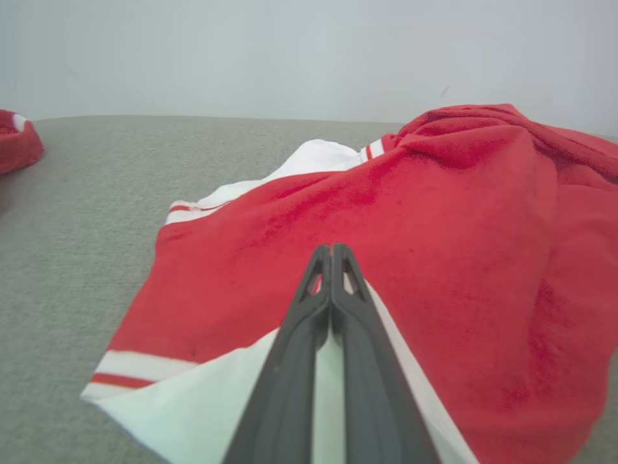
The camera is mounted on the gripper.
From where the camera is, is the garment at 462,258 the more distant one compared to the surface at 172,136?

no

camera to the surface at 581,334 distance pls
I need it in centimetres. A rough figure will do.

13 centimeters

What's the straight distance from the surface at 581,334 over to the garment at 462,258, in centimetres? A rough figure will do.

6 centimeters

